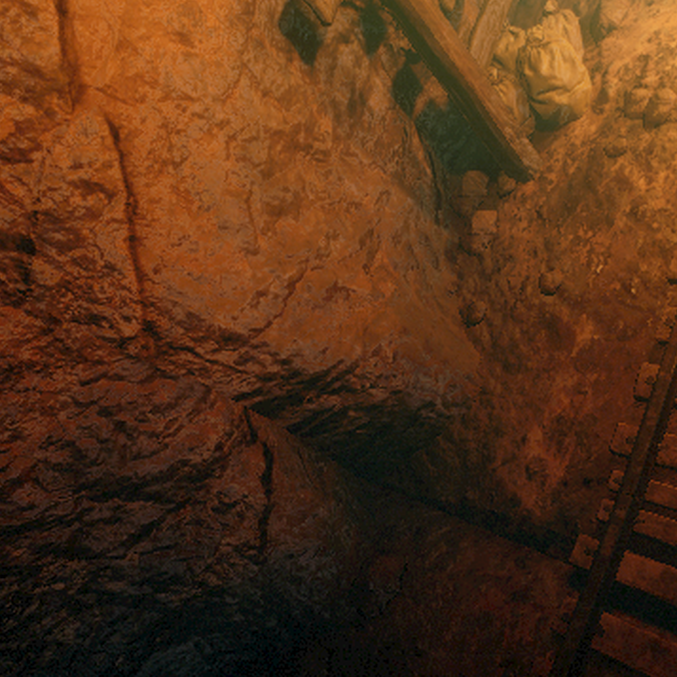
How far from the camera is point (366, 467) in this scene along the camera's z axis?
498 centimetres

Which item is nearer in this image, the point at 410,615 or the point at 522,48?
the point at 410,615

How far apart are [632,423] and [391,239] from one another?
2.29 meters

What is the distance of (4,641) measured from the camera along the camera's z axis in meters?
3.55

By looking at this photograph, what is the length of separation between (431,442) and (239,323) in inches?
73.2

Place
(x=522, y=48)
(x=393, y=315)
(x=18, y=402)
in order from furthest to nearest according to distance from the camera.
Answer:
(x=522, y=48) > (x=393, y=315) > (x=18, y=402)

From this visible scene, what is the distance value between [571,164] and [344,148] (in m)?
1.86

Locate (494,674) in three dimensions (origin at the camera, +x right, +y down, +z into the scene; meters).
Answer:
(0.95, 2.05, 3.42)

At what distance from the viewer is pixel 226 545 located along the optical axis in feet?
13.0

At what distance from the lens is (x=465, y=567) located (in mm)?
4024

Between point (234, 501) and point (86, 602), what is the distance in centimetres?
102

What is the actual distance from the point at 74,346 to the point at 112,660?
6.87ft

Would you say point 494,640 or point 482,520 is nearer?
point 494,640

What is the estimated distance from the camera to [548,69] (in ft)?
15.5

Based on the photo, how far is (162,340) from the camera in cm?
355

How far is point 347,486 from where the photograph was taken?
4745 mm

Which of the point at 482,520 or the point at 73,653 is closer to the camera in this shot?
the point at 73,653

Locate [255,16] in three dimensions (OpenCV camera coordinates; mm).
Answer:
(-449, -1866, 3880)

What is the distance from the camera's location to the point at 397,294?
4.64 meters

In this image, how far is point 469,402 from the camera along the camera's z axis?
458 centimetres

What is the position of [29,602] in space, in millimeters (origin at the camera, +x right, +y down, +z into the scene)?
(-1708, 1499, 3570)

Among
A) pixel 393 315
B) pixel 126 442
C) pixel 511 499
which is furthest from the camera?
pixel 393 315

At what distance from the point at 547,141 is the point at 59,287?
13.0 feet
